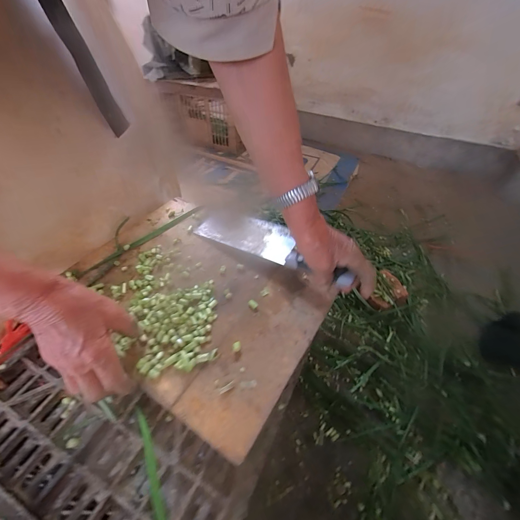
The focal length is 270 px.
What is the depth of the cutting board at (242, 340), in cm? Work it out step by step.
Edge pixels: (119, 232), (304, 356)
Actual span ≈ 32.7 cm
Apparent span = √((304 − 119)² + (356 − 232)²) = 223 px
Depth = focal length × actual span / apparent span = 270 × 32.7 / 223 = 39.6 cm
